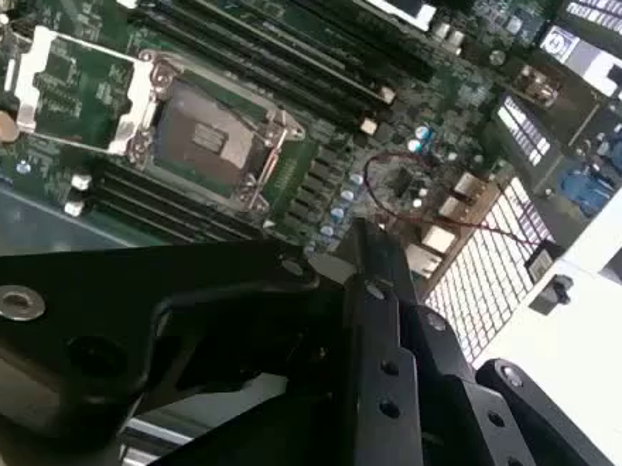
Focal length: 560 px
<question>Please give distance of the dark socket at [205, 132] from point [48, 62]. Give it in centimeters. Use a full sentence.</question>
<answer>Taking depth into account, the dark socket at [205, 132] and point [48, 62] are 9.5 centimetres apart.</answer>
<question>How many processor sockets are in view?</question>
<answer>There is one processor socket in view.</answer>
<question>I'd like the distance from the camera to point [609, 421]. Give it in centimeters. Use a full sentence.</question>
<answer>From where the picture was taken, point [609, 421] is about 47.3 centimetres away.</answer>
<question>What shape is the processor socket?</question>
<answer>Roughly square</answer>
<question>Point [67, 223] — depth, in centimeters? Tell me briefly.</question>
<answer>The distance from the camera to point [67, 223] is 37.4 centimetres.</answer>
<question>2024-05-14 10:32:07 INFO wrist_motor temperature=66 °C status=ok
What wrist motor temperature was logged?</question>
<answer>The logged wrist motor temperature was 66 °C.</answer>
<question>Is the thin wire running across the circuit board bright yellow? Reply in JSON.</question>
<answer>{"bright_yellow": false, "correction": "The thin wire is red."}</answer>
<question>How far is the dark socket at [205, 132] from where the picture was taken, in centimeters? Use a full sentence.</question>
<answer>Looking through the camera, the dark socket at [205, 132] is about 34.7 centimetres away.</answer>
